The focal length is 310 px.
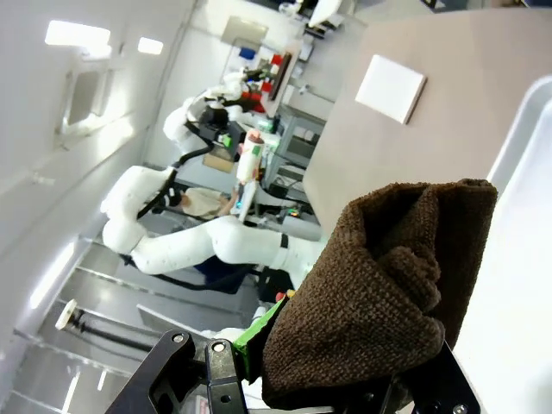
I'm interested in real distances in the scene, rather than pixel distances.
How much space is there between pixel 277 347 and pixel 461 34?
23.94 inches

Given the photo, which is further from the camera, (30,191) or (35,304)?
(35,304)

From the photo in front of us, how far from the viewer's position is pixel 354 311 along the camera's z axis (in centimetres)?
7.8

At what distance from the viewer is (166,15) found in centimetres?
370.7

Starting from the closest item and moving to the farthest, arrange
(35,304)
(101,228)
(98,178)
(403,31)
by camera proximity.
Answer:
(403,31), (35,304), (98,178), (101,228)

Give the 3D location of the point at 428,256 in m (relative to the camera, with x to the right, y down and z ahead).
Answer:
(0.043, 0.012, 0.082)

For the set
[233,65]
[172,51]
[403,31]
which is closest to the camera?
[403,31]

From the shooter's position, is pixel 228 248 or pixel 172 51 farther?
pixel 172 51

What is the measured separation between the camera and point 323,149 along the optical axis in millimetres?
978

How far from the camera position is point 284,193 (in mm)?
2498

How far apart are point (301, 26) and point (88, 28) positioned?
4.475 metres

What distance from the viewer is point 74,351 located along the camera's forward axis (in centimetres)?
245.6

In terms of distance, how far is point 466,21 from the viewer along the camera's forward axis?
16.66 inches

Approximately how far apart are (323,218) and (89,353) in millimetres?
2928

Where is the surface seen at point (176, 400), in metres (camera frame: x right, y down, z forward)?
(-0.034, 0.063, 0.091)

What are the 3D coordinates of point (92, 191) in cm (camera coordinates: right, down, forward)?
(-229.3, -29.5, 349.6)

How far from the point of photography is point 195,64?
537.0 centimetres

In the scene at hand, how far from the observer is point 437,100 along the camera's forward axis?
0.484 metres

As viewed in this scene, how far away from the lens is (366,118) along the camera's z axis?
74.4 centimetres

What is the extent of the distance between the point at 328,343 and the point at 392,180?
1.770 ft

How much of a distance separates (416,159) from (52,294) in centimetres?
364.2

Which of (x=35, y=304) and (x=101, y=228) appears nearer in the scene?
(x=35, y=304)

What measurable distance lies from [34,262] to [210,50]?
4766 mm
